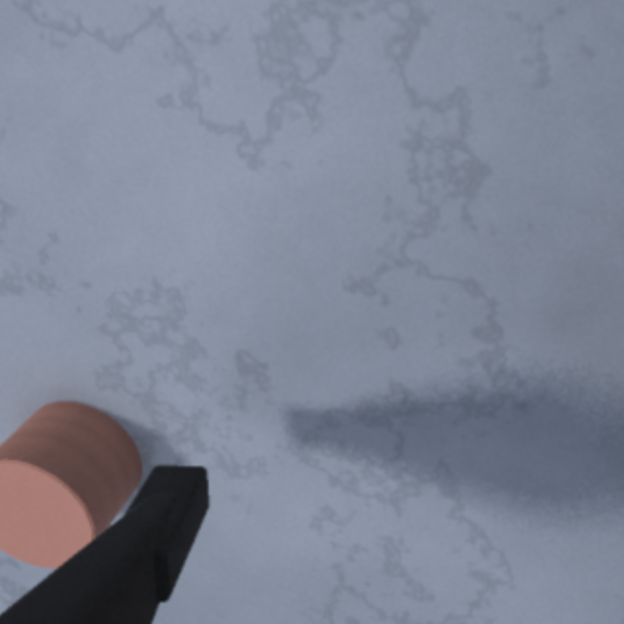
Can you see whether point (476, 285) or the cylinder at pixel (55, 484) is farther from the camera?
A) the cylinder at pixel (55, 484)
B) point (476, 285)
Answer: A
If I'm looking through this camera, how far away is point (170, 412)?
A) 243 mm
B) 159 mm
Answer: B
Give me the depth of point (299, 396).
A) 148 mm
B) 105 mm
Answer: A
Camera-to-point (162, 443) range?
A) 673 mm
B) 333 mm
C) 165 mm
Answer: C
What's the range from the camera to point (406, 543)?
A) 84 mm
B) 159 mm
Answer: B
